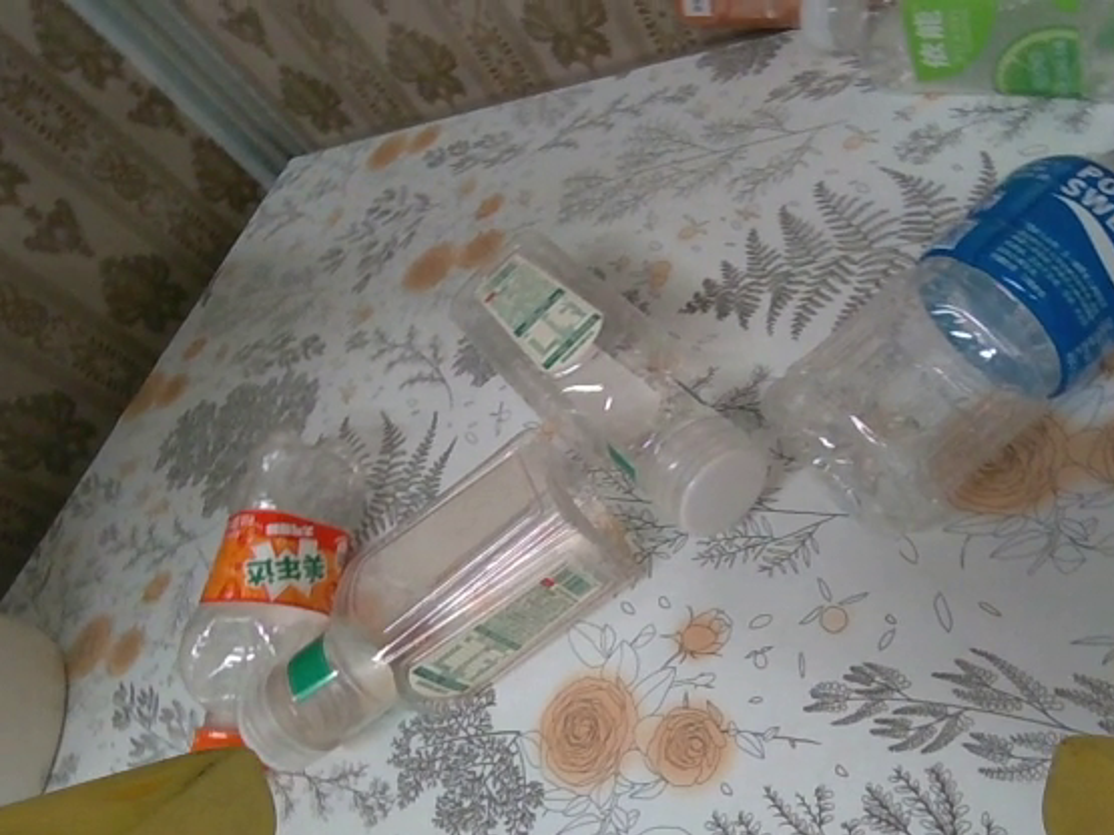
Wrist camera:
If this image were projected onto a thin screen and watched from behind the screen, would the orange-label bottle at 277,557 appear to the right or left of the white bottle at 587,360? Answer in JSON.
=> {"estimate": "right"}
Turning the picture a quarter turn counterclockwise, is the orange-label bottle at 277,557 then above or below the white bottle at 587,360? Answer in JSON.
=> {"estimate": "below"}
After mirroring the image left-to-right, which would appear higher, the orange-label bottle at 277,557 or the white bottle at 587,360? Answer in JSON.
=> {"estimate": "the white bottle"}
